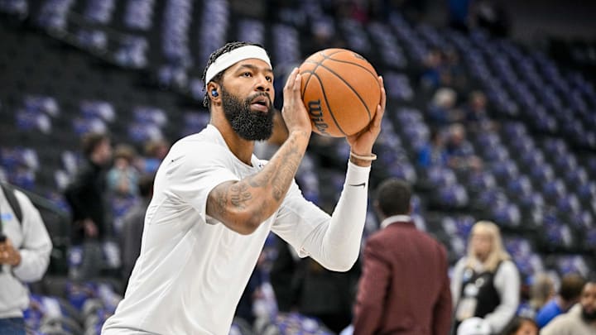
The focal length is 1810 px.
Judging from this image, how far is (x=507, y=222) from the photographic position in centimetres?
2741

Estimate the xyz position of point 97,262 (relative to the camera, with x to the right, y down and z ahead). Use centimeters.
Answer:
(-181, 86, 1631)

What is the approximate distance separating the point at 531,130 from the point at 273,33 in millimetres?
5890

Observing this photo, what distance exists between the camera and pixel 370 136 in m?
6.29

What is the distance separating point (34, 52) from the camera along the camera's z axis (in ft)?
88.2

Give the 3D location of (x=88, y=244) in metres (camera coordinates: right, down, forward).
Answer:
(-1.91, 0.70, 16.41)

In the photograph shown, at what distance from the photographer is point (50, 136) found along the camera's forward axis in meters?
21.9

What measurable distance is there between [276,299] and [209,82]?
9.21m

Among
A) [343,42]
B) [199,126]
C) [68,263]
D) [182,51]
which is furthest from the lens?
[343,42]

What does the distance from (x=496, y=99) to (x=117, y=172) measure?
19817 mm

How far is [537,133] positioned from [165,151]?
64.2ft

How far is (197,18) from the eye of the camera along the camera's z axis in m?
33.2

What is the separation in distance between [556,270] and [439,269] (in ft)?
49.1

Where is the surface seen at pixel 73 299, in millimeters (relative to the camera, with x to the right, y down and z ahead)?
(-1795, 1058, 14430)

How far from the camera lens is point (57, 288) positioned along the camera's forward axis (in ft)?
48.1

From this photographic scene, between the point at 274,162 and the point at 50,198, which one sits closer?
the point at 274,162

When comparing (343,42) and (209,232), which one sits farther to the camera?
(343,42)

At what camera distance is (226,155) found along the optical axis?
6.13 metres

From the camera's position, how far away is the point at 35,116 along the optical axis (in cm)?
2250

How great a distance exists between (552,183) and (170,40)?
7.31m

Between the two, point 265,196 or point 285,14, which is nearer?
point 265,196

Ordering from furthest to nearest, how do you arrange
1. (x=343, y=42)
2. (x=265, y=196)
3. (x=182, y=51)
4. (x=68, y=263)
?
(x=343, y=42) → (x=182, y=51) → (x=68, y=263) → (x=265, y=196)

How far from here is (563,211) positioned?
1217 inches
